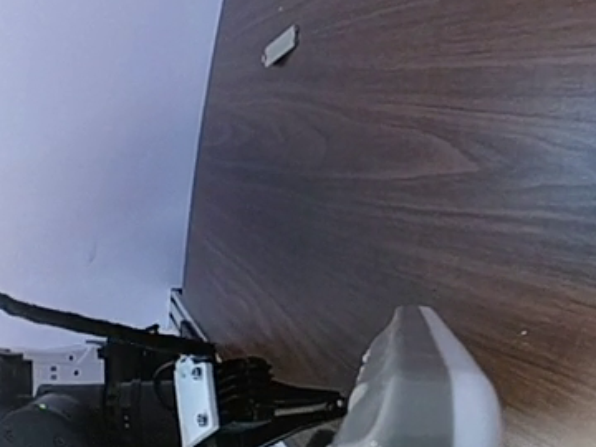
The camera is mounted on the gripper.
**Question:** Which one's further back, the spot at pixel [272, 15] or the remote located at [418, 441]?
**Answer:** The spot at pixel [272, 15]

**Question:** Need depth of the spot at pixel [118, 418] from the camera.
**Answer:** Approx. 0.326 m

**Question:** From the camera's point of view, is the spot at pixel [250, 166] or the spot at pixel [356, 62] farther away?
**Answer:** The spot at pixel [250, 166]

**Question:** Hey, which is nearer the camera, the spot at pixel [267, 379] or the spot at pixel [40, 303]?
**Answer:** The spot at pixel [267, 379]

